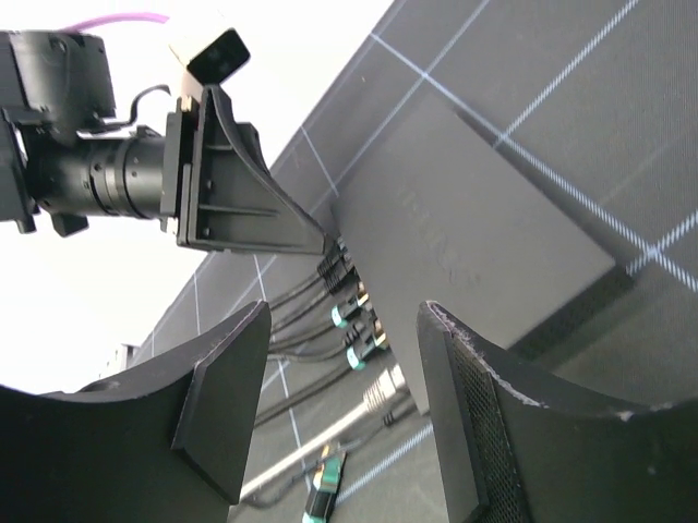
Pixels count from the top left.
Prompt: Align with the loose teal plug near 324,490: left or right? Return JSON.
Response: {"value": "left"}

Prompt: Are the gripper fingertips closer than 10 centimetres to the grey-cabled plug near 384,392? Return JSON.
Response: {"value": true}

